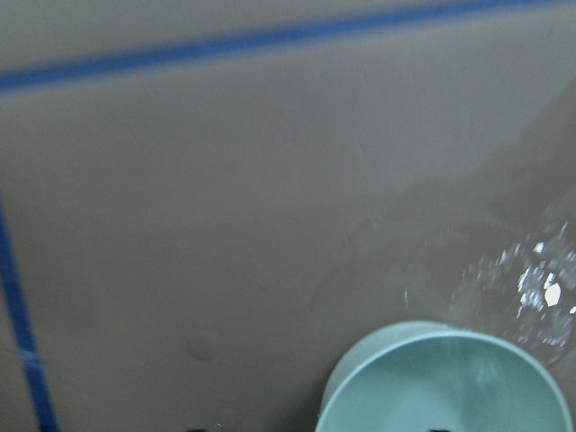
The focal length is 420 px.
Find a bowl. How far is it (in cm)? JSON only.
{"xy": [445, 382], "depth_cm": 21.9}
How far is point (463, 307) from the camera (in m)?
0.222
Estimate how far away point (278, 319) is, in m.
0.214
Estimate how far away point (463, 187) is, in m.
0.215
